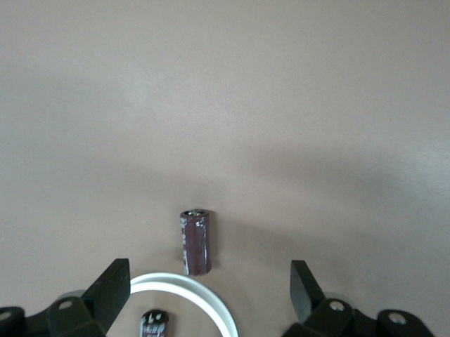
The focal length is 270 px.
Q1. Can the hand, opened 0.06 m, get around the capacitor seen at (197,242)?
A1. yes

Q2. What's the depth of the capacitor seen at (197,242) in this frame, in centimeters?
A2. ~26.6 cm

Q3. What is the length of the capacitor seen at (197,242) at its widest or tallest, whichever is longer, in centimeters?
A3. ~6.6 cm

